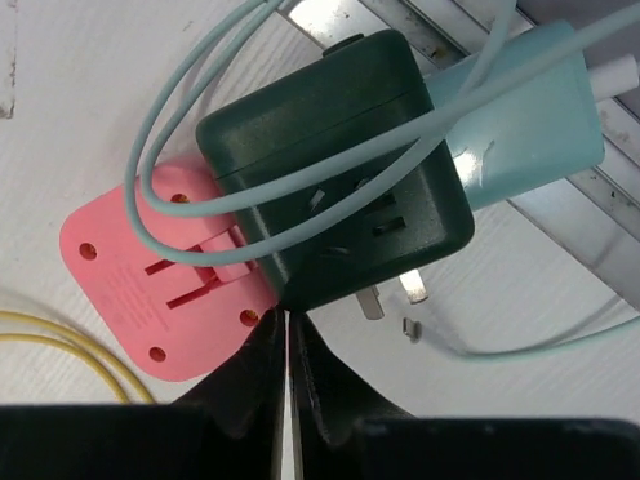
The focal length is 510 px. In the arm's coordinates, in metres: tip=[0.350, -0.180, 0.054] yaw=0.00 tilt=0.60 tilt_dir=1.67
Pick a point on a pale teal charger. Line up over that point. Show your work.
Pale teal charger: at (527, 124)
Spot straight below the gripper: (296, 275)
Offset right in the image ≈ 0.066 m
Offset up in the image ≈ 0.056 m
Image right, in the arm's axes = (cos(yaw), sin(yaw)) = (cos(0.00), sin(0.00)) = (1.000, 0.000)
Image up, in the arm's axes = (-sin(yaw), cos(yaw)) = (0.000, 1.000)
Move = offset right × image right + offset up × image up = 0.066 × (1.000, 0.000) + 0.056 × (0.000, 1.000) = (0.066, 0.056) m
Goal = tip + move = (0.350, -0.180) + (0.066, 0.056) = (0.416, -0.124) m
Length of the move = √(0.066² + 0.056²) = 0.087 m
Lined up before moving (within 0.02 m)? 0.087 ≥ 0.02, so no
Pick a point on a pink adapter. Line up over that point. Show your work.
Pink adapter: at (159, 279)
Spot straight below the gripper: (296, 275)
Offset right in the image ≈ -0.039 m
Offset up in the image ≈ 0.011 m
Image right, in the arm's axes = (cos(yaw), sin(yaw)) = (cos(0.00), sin(0.00)) = (1.000, 0.000)
Image up, in the arm's axes = (-sin(yaw), cos(yaw)) = (0.000, 1.000)
Move = offset right × image right + offset up × image up = -0.039 × (1.000, 0.000) + 0.011 × (0.000, 1.000) = (-0.039, 0.011) m
Goal = tip + move = (0.350, -0.180) + (-0.039, 0.011) = (0.311, -0.169) m
Length of the move = √((-0.039)² + 0.011²) = 0.041 m
Lined up before moving (within 0.02 m)? 0.041 ≥ 0.02, so no
